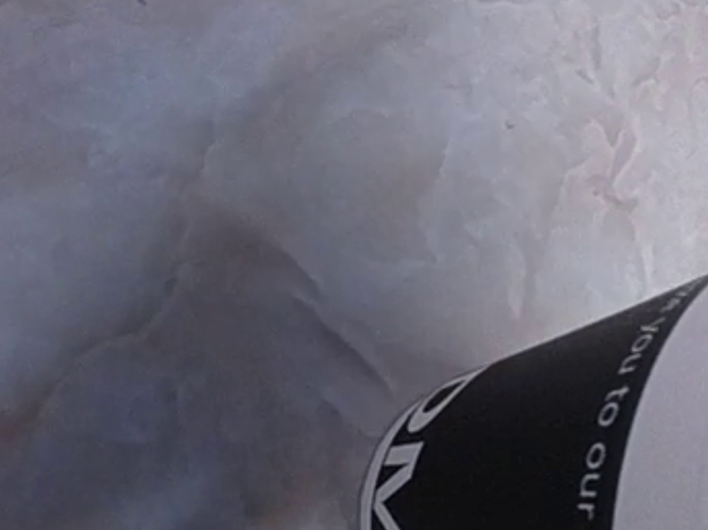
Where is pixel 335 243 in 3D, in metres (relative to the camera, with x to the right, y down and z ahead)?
(-0.004, -0.005, 0.166)

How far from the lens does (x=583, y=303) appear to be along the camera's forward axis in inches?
7.46

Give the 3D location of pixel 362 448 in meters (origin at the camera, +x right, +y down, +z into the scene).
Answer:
(0.002, 0.040, 0.156)

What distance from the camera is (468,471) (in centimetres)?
9.9

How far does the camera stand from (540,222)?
0.190 metres

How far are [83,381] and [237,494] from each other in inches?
1.55

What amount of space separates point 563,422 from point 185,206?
101 mm

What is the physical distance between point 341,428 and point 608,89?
136mm

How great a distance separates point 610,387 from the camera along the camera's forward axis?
0.076 m

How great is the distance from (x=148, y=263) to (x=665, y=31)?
197 millimetres

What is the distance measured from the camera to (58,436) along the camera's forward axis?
0.133 m

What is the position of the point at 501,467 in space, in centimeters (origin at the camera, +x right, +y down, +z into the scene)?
(1.9, 2.6, 9.0)

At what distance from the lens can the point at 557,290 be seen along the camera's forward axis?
18.7 cm

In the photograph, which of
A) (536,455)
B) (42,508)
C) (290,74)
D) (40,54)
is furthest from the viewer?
(290,74)

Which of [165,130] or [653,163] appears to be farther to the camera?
[653,163]

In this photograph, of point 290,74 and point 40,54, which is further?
point 290,74

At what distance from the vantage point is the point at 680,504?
0.057 metres

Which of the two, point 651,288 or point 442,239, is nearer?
point 442,239

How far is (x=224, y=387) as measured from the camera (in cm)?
14.8

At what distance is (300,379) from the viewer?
15.5 centimetres

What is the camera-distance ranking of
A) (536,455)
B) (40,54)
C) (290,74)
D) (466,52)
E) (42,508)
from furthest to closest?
(466,52) → (290,74) → (40,54) → (42,508) → (536,455)

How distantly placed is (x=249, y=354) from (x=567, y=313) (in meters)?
0.086

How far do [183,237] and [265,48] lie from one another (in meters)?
0.053
